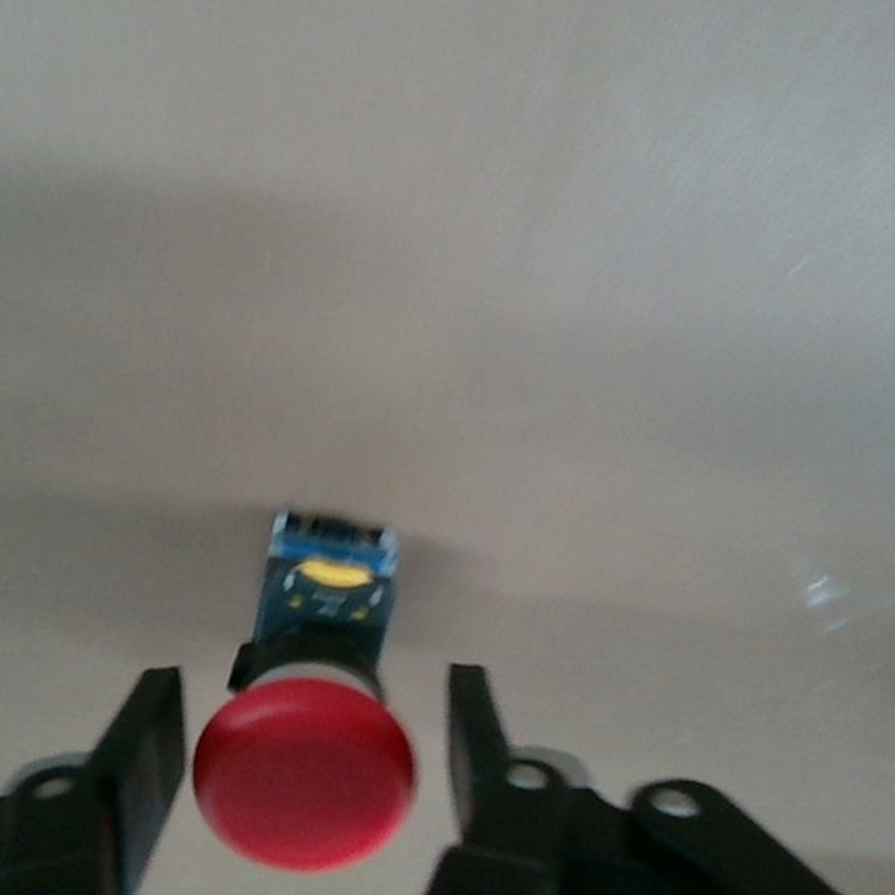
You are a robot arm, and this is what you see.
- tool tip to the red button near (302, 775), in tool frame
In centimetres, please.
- left 0.1cm, down 0.0cm, back 2.4cm
